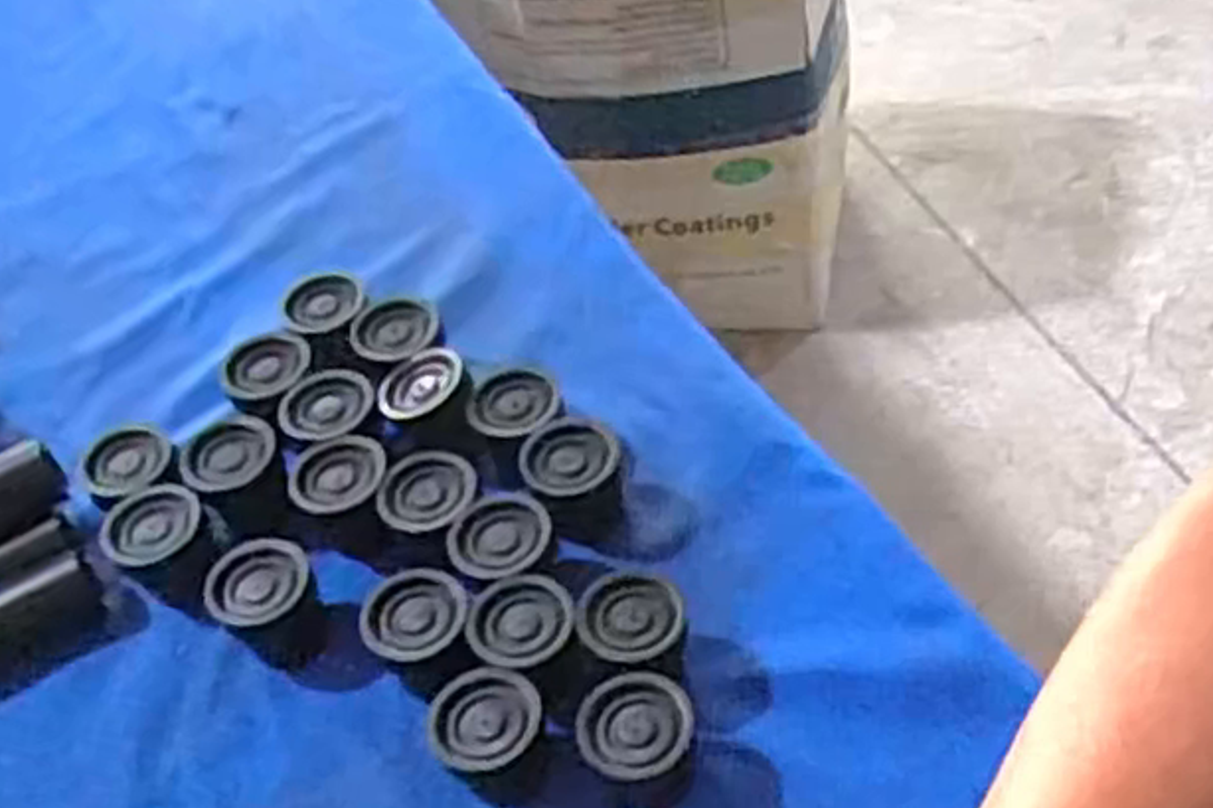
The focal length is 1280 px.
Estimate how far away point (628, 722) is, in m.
0.390
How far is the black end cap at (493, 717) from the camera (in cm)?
40.9
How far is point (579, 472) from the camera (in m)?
0.447
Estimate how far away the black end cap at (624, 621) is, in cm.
42.5
